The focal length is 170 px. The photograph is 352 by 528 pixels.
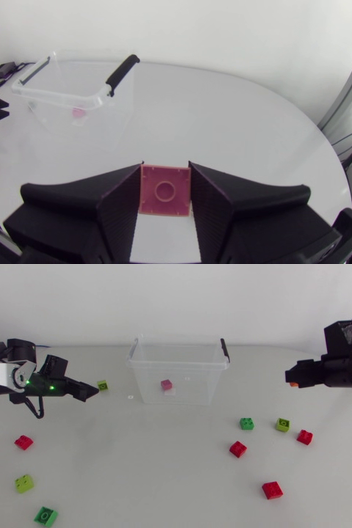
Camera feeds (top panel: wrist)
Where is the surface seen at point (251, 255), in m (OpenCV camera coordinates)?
(0.018, 0.029, 0.028)

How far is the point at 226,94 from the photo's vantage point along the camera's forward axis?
1.729 feet

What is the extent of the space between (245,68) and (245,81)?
5.6cm

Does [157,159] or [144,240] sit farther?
[157,159]

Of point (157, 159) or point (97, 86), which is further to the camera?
point (97, 86)

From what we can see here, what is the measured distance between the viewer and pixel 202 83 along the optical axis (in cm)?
55.7

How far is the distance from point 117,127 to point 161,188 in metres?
0.286

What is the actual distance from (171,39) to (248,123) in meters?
0.402

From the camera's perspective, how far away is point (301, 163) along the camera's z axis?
0.370 metres

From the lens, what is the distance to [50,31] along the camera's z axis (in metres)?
0.515

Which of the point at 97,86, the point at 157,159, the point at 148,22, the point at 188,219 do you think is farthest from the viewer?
the point at 148,22

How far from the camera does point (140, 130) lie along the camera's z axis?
16.05 inches

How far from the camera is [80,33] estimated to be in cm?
53.8

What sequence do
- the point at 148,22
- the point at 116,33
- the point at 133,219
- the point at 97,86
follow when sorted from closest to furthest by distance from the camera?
the point at 133,219
the point at 97,86
the point at 148,22
the point at 116,33

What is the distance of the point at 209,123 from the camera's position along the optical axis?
43.8 cm

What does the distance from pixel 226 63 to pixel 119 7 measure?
462 mm

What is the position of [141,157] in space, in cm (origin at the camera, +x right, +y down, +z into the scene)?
(-7.6, 5.8, 35.9)

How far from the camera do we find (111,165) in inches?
13.39

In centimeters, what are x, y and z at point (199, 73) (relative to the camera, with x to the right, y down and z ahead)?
(9.2, -21.9, 59.9)

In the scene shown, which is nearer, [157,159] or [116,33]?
[157,159]

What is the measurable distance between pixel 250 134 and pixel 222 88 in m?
0.206

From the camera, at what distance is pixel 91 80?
394 millimetres

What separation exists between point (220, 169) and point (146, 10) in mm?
557
